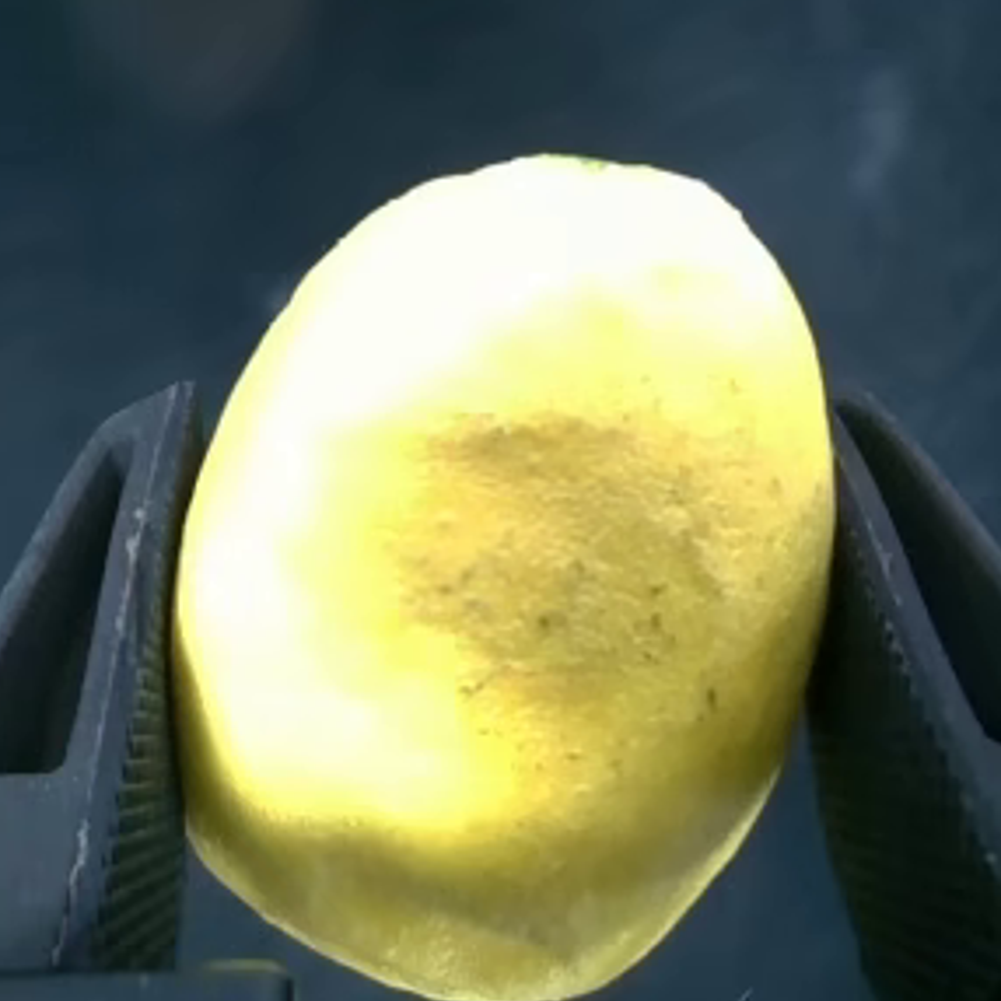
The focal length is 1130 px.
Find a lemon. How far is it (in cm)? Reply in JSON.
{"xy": [512, 526], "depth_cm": 7.7}
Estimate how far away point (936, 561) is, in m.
0.087
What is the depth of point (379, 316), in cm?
8.1
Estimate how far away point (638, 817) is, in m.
0.078
